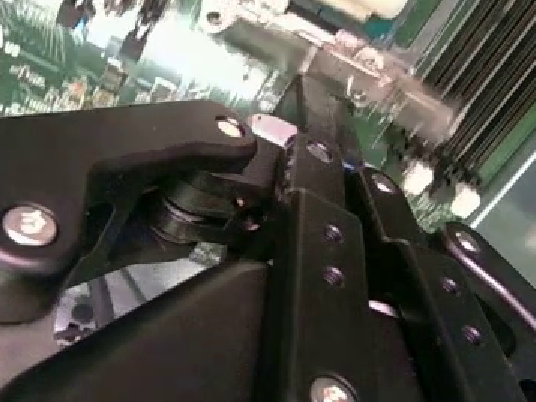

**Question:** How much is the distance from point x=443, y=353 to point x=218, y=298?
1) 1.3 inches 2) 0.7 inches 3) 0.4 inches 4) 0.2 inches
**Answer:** 1) 1.3 inches

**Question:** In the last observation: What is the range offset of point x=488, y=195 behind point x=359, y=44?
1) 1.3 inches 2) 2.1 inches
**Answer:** 1) 1.3 inches

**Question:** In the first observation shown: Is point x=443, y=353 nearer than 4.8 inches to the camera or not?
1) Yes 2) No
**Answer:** 1) Yes

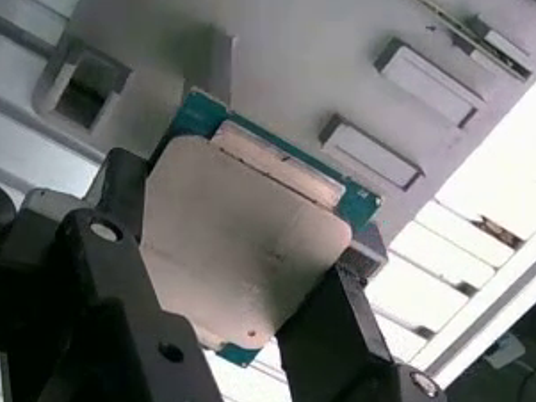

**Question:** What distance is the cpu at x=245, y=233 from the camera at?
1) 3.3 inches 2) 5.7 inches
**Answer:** 2) 5.7 inches

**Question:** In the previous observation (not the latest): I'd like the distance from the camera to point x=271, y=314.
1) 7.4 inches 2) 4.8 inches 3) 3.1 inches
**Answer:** 3) 3.1 inches

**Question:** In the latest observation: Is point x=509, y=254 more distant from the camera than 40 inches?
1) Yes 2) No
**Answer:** 2) No

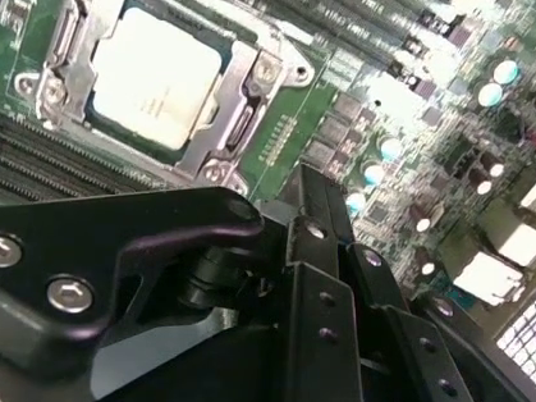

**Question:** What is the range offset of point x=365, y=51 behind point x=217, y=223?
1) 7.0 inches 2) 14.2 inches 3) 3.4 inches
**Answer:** 3) 3.4 inches

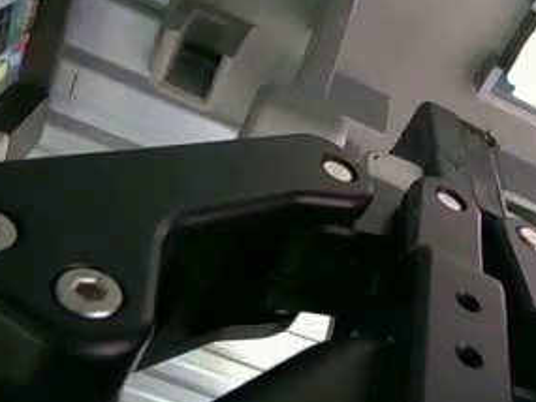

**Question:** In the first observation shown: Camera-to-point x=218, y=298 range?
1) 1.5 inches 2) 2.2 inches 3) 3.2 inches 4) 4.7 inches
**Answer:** 3) 3.2 inches

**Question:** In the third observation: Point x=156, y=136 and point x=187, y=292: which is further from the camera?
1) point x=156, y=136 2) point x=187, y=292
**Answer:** 1) point x=156, y=136

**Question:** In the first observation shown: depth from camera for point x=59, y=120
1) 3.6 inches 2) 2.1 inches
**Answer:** 1) 3.6 inches

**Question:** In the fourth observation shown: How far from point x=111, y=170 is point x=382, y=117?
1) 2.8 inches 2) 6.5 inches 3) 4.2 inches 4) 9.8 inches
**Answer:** 4) 9.8 inches

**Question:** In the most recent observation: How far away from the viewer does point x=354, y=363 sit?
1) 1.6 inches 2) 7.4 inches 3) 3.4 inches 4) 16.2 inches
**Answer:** 3) 3.4 inches

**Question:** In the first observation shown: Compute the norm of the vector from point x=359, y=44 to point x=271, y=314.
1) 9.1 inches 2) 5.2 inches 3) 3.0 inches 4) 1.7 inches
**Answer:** 2) 5.2 inches

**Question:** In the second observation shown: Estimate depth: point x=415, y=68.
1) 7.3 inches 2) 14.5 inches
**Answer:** 2) 14.5 inches

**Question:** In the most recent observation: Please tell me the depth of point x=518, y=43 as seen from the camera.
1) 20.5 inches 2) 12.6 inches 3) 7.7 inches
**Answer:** 2) 12.6 inches

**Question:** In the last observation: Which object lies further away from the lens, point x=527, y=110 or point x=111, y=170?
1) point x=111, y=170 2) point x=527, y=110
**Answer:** 2) point x=527, y=110

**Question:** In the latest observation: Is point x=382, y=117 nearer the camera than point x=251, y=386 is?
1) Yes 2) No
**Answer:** 2) No

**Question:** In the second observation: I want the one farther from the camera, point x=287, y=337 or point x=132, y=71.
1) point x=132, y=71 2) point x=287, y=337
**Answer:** 1) point x=132, y=71

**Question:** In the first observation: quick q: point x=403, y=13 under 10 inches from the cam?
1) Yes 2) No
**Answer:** 1) Yes

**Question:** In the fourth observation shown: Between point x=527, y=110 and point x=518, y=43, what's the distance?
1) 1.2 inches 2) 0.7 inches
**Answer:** 1) 1.2 inches

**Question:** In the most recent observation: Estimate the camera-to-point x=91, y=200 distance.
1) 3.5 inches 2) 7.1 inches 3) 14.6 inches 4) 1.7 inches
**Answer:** 1) 3.5 inches

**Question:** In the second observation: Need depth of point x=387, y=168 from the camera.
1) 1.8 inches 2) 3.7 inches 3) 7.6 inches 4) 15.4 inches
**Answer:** 4) 15.4 inches

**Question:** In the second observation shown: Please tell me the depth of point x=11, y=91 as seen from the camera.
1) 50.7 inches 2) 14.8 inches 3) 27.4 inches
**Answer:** 2) 14.8 inches

